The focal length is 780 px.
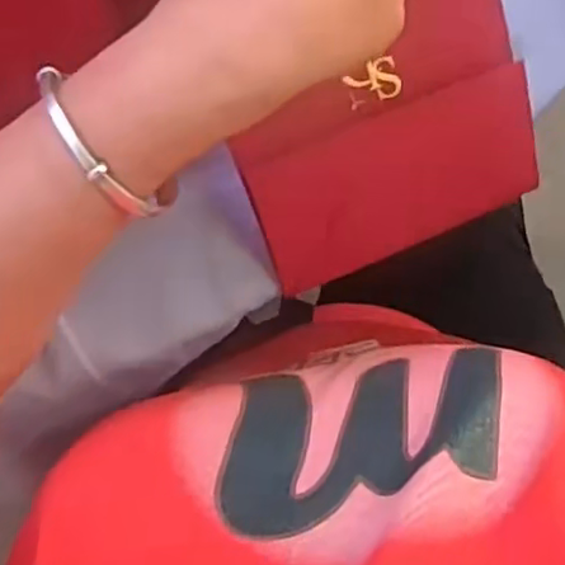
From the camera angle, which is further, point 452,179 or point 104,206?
point 452,179

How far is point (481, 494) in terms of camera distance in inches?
10.59

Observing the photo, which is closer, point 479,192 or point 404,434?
point 404,434

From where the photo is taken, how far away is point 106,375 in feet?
1.214

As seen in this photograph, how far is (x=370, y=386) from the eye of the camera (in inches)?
13.15

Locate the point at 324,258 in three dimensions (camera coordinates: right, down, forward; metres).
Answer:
(0.020, -0.011, 0.363)

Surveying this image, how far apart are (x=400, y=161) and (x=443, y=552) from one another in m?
0.177

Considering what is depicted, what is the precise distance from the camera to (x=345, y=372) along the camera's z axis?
0.348 metres

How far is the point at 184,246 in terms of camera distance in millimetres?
371

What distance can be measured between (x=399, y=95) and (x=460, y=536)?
0.622ft

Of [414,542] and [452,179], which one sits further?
[452,179]

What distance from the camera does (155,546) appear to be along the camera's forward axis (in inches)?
10.67

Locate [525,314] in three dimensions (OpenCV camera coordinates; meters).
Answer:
(0.199, 0.026, 0.625)

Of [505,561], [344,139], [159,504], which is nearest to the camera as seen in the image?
[505,561]

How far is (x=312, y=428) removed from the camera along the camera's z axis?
316mm

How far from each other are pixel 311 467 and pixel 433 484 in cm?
5.0

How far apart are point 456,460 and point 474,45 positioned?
185mm

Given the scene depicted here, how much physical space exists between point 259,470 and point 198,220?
0.125 metres

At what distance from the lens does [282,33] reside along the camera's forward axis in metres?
0.246

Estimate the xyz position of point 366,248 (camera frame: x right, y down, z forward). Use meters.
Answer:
(0.040, -0.016, 0.367)

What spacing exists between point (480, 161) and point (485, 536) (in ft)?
0.586

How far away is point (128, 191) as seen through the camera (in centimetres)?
26.3

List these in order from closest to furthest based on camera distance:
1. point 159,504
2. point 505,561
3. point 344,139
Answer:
point 505,561 → point 159,504 → point 344,139
